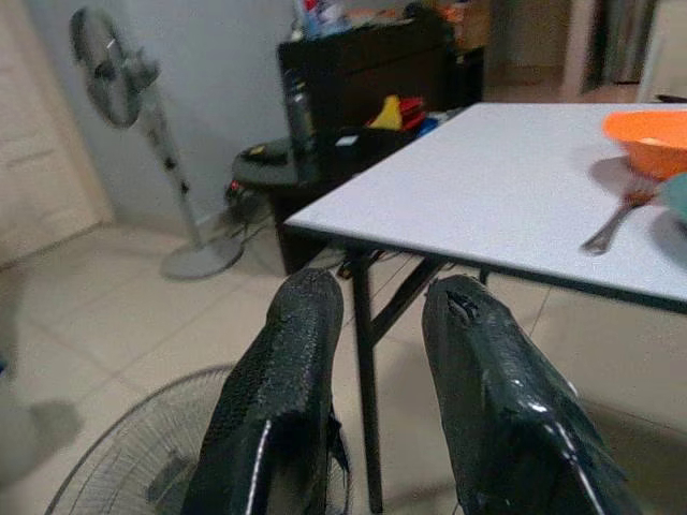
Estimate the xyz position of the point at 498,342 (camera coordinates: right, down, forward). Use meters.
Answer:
(0.023, 0.013, 0.068)

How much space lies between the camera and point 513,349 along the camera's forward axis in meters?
0.07

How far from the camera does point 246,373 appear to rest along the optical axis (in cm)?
6.5

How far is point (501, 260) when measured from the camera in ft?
1.45

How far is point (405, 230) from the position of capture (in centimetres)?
53.2

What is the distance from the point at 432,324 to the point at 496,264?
372mm

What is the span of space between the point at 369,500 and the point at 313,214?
590 mm

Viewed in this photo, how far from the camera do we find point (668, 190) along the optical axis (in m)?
0.46

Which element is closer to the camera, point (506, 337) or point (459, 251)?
point (506, 337)

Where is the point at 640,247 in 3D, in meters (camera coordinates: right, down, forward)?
(0.281, -0.013, 0.424)

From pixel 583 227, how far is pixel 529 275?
0.10 m

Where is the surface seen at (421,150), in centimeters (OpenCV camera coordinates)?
(12.8, -19.4, 78.0)

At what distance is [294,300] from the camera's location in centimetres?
7.9

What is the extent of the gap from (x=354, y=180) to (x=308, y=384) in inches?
25.64

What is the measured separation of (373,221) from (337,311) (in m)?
0.47

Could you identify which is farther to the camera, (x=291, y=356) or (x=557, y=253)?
(x=557, y=253)

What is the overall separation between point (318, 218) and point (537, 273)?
0.951ft

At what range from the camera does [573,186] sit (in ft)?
1.85

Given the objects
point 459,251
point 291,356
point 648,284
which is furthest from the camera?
point 459,251

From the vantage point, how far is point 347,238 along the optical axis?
21.70 inches

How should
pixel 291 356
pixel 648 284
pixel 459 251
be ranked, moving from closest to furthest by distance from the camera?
pixel 291 356 < pixel 648 284 < pixel 459 251

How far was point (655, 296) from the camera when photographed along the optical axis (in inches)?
14.41
